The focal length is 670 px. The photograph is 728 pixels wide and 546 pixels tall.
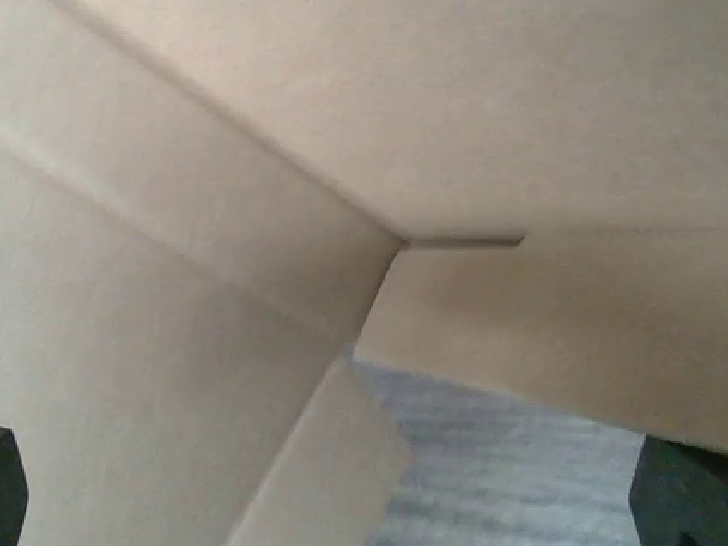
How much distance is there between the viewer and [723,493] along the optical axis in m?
0.079

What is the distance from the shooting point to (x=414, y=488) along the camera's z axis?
236 millimetres

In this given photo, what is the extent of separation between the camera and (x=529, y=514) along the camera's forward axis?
217mm

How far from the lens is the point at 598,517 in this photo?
0.684ft

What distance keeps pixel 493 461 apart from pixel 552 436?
0.021 meters

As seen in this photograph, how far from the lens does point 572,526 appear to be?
211 millimetres

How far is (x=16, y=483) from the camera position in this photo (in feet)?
0.302

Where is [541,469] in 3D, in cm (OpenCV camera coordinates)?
(5.6, 6.2, 22.0)

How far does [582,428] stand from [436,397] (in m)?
0.050

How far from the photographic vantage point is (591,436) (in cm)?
21.6

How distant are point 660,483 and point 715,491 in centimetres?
1.2

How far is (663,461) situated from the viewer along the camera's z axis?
0.300 feet

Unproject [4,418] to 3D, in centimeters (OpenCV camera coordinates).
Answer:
(-7.0, 2.8, 12.7)

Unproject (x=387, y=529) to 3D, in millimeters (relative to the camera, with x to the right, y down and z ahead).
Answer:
(8, 87, 236)

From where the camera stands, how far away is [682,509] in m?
0.087

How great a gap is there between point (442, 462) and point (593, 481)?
4.9cm
